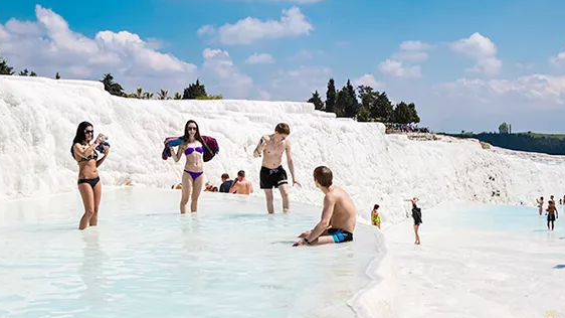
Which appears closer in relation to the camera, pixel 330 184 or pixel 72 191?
pixel 330 184

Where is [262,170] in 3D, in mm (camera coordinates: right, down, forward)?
(-309, 183, 8978)

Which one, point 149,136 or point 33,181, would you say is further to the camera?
point 149,136

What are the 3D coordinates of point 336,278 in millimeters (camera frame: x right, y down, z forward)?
(495, 1091, 5142)

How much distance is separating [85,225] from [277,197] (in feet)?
32.0

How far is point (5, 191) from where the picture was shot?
12.6 meters

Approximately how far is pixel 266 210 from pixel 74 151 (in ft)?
12.7

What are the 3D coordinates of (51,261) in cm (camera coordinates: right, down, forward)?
(-238, 105, 594)

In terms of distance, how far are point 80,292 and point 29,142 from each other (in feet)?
33.3

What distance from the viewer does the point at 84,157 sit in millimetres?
7437

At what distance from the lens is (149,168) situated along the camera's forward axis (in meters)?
17.7

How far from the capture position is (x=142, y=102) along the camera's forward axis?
20.1 m

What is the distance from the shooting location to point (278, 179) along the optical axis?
29.7 ft

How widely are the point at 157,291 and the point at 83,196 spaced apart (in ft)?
11.0

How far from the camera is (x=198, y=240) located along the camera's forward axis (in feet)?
23.4

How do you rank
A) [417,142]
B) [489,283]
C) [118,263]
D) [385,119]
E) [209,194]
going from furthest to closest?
1. [385,119]
2. [417,142]
3. [209,194]
4. [489,283]
5. [118,263]

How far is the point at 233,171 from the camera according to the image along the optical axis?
855 inches

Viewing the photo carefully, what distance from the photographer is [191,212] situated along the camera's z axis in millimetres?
9705

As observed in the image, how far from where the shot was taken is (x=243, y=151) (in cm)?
2303

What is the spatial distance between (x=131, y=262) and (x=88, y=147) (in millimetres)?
2195

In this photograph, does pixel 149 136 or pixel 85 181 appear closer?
pixel 85 181

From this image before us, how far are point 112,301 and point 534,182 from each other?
167ft

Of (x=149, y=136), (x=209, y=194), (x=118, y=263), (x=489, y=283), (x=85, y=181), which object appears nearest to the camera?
(x=118, y=263)
